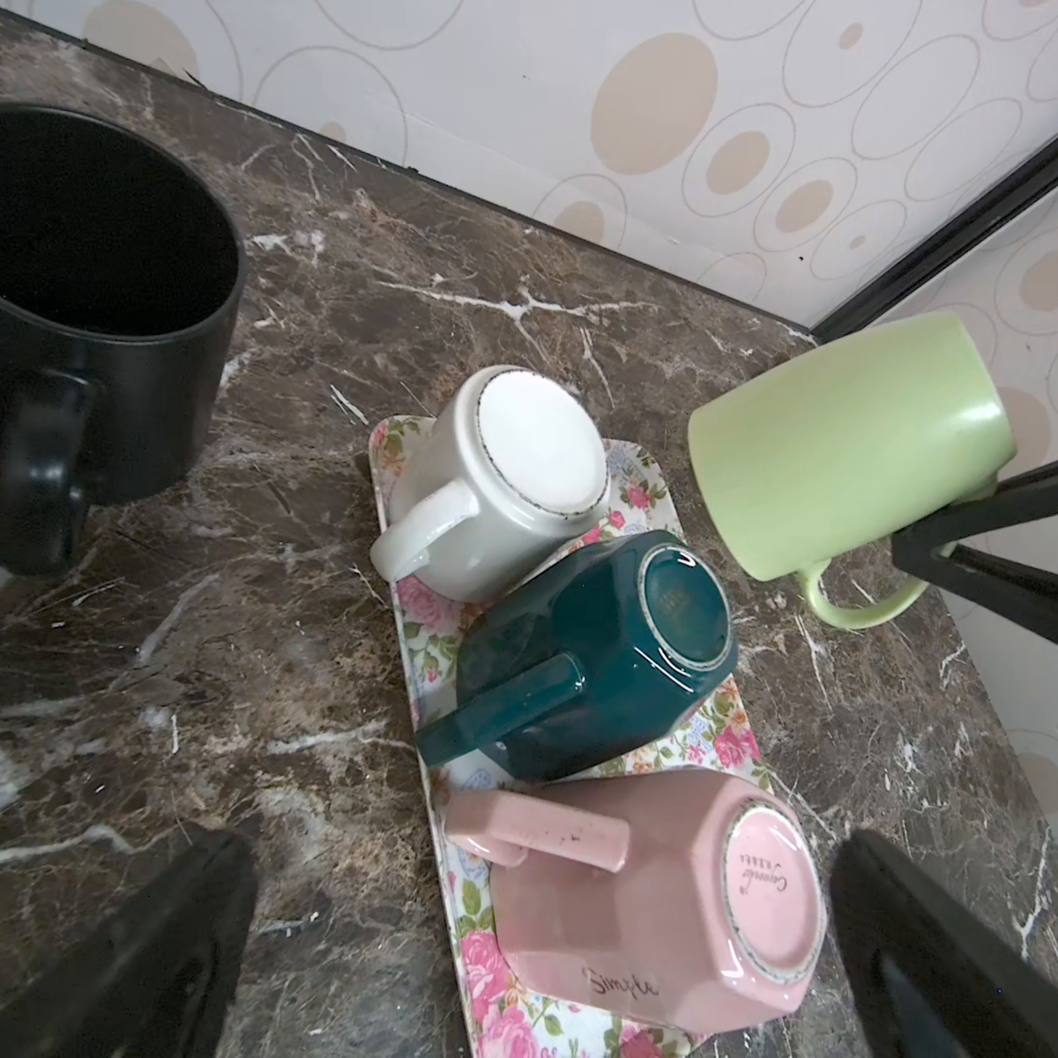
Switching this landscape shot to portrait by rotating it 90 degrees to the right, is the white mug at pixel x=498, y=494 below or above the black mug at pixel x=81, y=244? below
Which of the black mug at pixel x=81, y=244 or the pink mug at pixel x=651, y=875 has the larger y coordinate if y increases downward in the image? the pink mug
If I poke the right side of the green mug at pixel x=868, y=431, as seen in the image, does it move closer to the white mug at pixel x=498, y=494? yes
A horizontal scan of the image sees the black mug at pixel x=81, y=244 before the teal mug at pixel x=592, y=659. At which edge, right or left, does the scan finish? right
